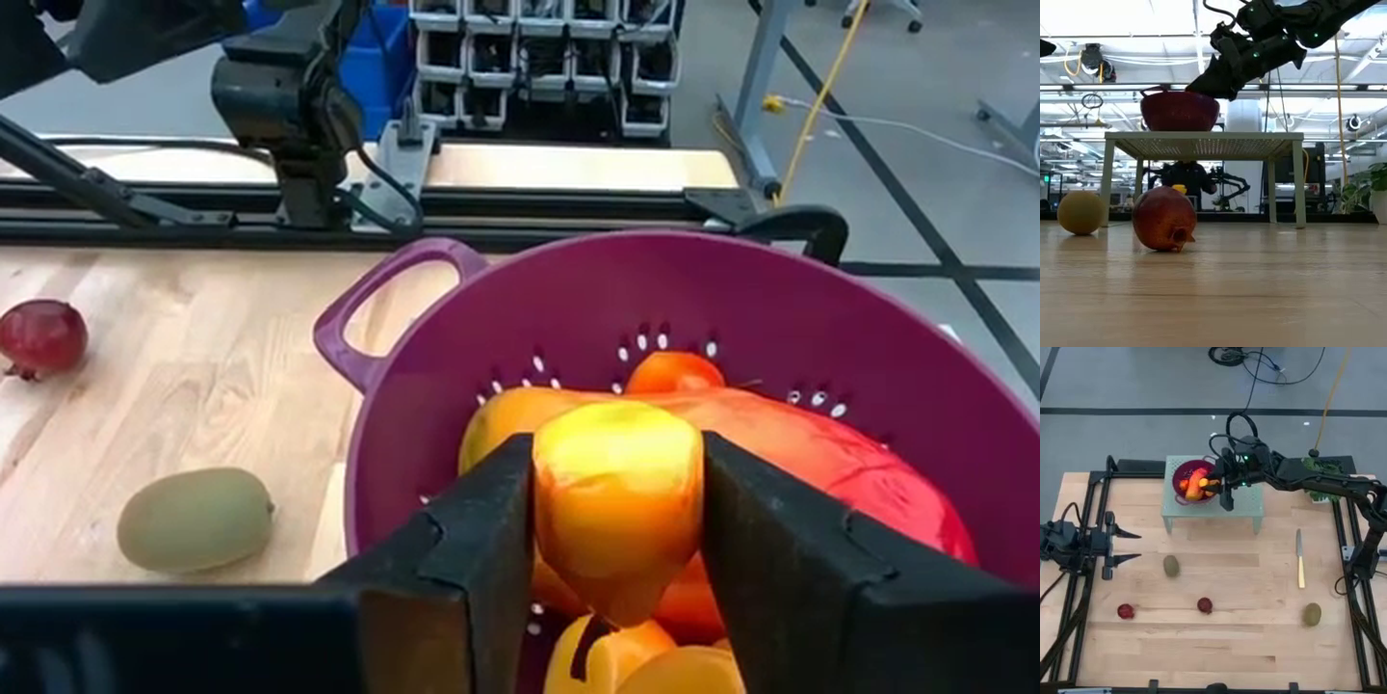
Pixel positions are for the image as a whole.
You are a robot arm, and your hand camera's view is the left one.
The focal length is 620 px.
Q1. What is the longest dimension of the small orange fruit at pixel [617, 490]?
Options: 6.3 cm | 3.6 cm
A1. 3.6 cm

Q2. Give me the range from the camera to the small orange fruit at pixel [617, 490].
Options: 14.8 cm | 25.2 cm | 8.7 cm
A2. 8.7 cm

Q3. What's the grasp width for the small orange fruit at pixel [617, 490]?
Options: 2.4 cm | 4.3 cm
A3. 2.4 cm

